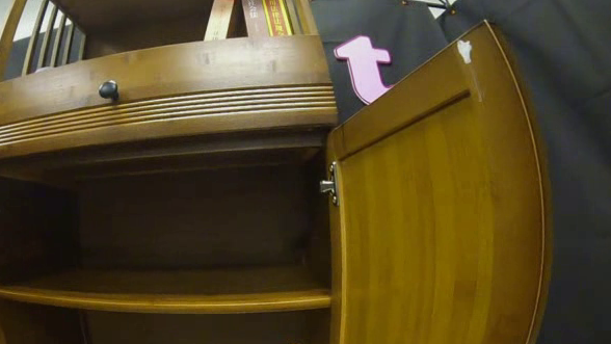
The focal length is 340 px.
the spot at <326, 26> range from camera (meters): 1.023
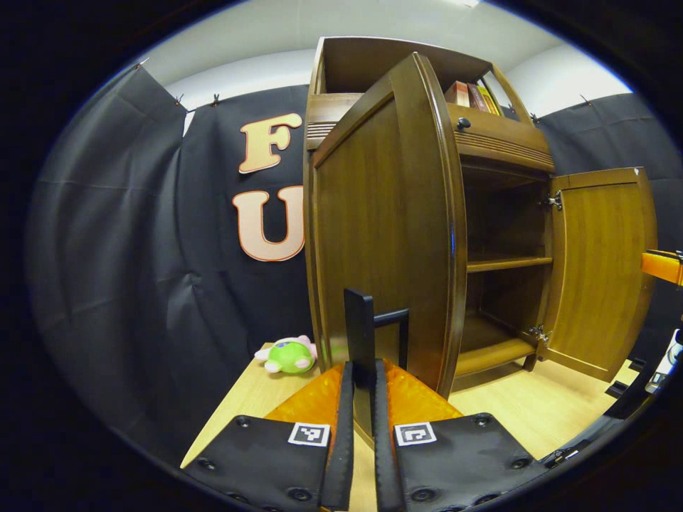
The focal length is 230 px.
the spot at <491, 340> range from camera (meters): 0.510
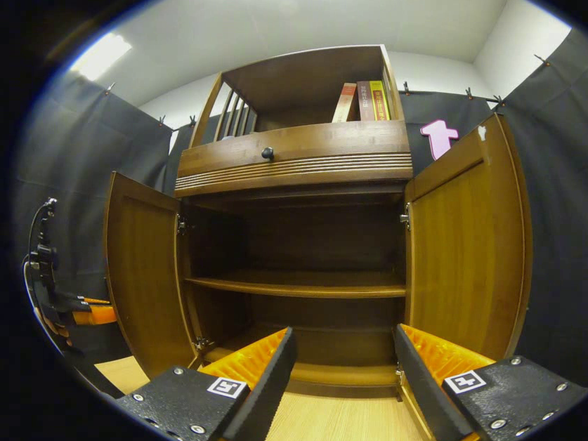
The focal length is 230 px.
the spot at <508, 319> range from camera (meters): 0.091
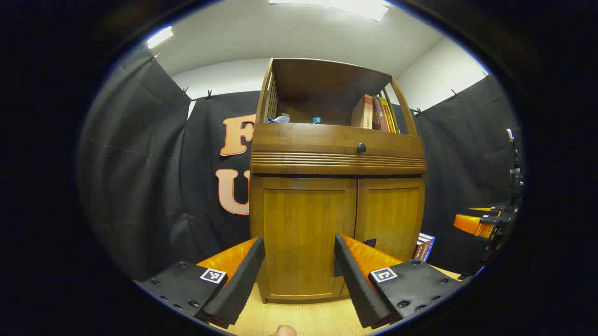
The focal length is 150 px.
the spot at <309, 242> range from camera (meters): 0.358
